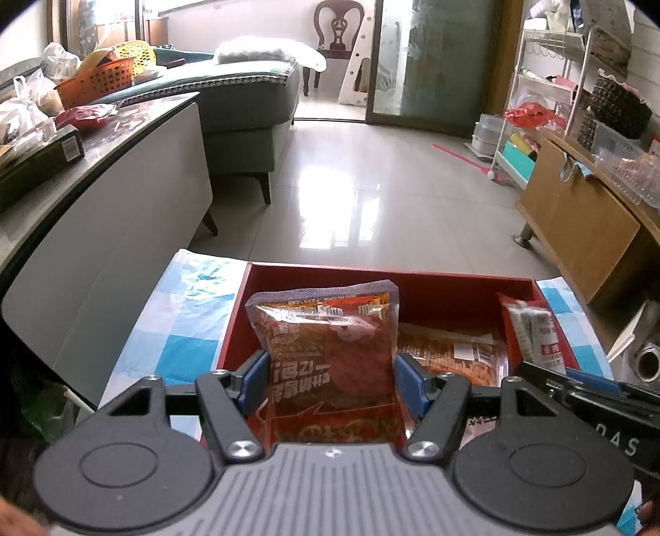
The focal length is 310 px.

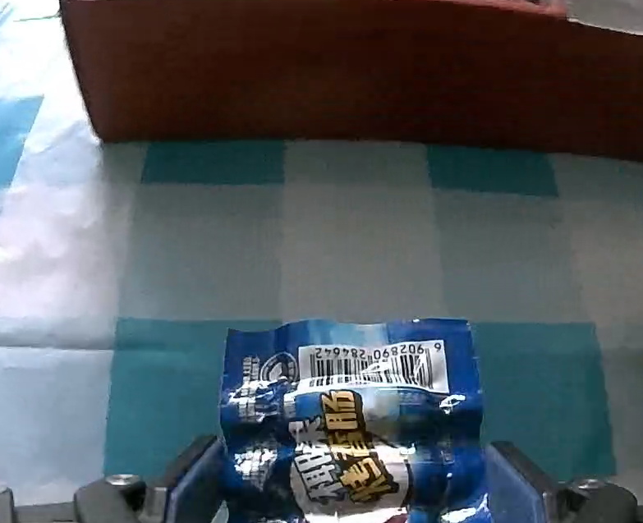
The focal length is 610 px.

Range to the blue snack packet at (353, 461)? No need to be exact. Along the camera's viewing axis, the blue snack packet at (353, 461) is 139 mm out.
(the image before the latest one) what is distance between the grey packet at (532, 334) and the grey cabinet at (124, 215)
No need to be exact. The grey cabinet at (124, 215) lies at a distance from the grey packet at (532, 334) of about 497 mm.
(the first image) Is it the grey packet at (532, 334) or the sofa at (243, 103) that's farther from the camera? Comparing the sofa at (243, 103) and the grey packet at (532, 334), the more distant object is the sofa.
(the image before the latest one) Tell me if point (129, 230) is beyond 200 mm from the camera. Yes
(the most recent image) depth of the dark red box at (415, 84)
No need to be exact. The distance between the lens and the dark red box at (415, 84) is 216 mm.
